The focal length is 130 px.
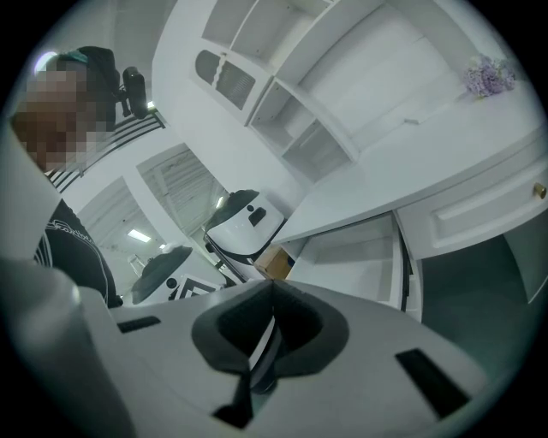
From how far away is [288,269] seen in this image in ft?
1.931

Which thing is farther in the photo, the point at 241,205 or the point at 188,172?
the point at 188,172

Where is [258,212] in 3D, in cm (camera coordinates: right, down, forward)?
(-11.7, -3.5, 93.5)

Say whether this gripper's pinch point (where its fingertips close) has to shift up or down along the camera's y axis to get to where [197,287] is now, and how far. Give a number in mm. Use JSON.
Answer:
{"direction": "down", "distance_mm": 57}

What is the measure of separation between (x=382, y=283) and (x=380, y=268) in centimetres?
4.8

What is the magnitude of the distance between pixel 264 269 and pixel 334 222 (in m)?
0.406

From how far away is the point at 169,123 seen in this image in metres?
1.465

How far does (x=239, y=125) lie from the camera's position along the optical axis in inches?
36.67

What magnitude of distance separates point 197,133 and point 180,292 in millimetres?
1765

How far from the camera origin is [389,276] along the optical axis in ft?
0.779

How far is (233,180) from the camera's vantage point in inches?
56.39

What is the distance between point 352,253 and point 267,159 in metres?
0.919

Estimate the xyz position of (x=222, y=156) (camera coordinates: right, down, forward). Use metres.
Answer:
(-0.571, -0.673, 1.286)

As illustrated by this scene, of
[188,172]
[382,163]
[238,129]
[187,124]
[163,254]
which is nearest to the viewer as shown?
[382,163]

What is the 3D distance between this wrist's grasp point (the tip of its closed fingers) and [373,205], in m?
0.215

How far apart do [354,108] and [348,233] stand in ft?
2.033

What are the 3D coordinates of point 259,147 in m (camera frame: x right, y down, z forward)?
(-0.124, -0.572, 0.978)

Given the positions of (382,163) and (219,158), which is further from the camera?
(219,158)

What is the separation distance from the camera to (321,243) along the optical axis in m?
0.521

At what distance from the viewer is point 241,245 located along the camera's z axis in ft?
2.755

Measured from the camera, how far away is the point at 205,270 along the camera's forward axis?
694 mm

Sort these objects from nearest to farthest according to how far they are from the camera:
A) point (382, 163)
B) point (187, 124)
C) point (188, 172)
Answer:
point (382, 163)
point (187, 124)
point (188, 172)

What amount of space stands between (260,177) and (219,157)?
59.7 centimetres

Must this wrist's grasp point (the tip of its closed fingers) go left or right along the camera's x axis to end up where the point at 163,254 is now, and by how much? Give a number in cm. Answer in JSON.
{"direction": "left", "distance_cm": 61.1}

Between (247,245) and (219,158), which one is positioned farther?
(219,158)

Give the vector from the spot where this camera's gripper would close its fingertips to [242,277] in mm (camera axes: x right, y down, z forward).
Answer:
(-255, 450, 896)

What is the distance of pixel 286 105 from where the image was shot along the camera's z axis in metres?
0.635
